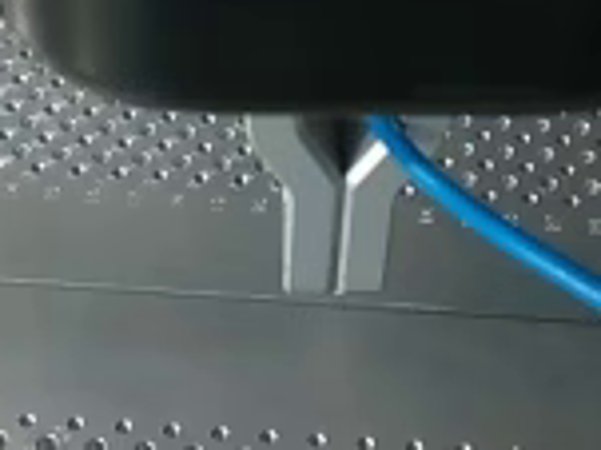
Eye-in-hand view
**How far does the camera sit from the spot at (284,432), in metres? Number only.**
0.499

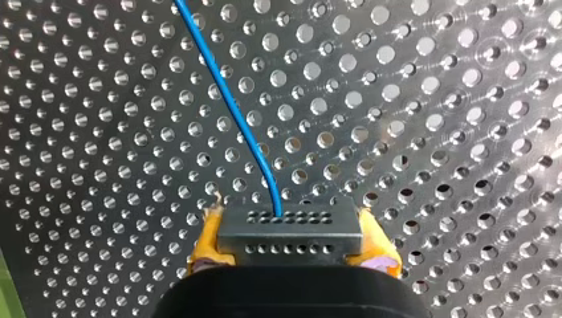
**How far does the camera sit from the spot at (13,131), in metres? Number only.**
0.287

